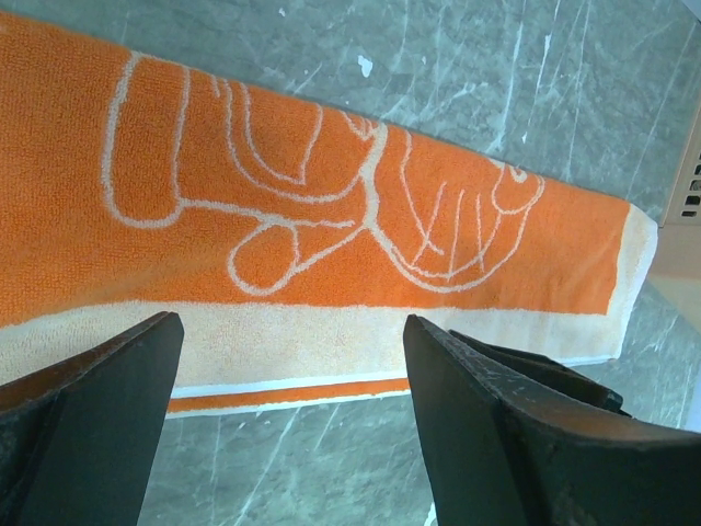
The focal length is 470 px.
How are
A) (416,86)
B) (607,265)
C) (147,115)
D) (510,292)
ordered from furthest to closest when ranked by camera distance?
(607,265) → (510,292) → (416,86) → (147,115)

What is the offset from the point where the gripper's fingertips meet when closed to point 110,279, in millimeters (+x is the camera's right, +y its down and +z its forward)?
(-90, -11, 57)

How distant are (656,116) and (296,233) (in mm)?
508

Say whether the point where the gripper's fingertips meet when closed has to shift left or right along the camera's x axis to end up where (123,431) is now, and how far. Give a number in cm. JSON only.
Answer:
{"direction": "left", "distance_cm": 3.2}

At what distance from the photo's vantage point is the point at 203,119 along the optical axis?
224 millimetres

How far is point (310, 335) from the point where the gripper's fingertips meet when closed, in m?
0.138

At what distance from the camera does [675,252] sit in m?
0.588

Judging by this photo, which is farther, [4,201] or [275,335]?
[275,335]

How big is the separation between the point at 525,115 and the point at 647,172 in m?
0.256

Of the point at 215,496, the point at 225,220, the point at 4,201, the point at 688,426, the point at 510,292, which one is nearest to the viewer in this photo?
the point at 4,201

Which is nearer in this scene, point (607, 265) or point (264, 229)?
point (264, 229)

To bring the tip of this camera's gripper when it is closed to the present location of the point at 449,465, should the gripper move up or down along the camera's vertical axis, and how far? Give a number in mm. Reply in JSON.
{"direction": "down", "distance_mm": 26}

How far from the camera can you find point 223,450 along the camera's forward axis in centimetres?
26.7

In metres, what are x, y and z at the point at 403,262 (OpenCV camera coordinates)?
(0.035, 0.000, 0.324)

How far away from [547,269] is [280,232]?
280 mm

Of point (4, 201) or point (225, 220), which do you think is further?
point (225, 220)

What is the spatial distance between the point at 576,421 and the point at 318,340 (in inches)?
8.87

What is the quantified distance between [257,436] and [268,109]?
0.622 ft

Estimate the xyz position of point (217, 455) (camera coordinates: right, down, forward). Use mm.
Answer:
(-77, 111, 265)

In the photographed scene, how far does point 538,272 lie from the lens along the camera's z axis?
1.413ft

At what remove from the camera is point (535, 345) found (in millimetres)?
451

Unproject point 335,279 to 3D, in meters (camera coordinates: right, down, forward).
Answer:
(-0.010, 0.010, 0.289)

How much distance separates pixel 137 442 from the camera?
0.358 feet

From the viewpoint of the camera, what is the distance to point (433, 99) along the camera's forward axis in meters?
0.337

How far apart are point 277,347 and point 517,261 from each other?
0.770ft

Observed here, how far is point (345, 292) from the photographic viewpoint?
0.970ft

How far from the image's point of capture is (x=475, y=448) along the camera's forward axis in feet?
0.290
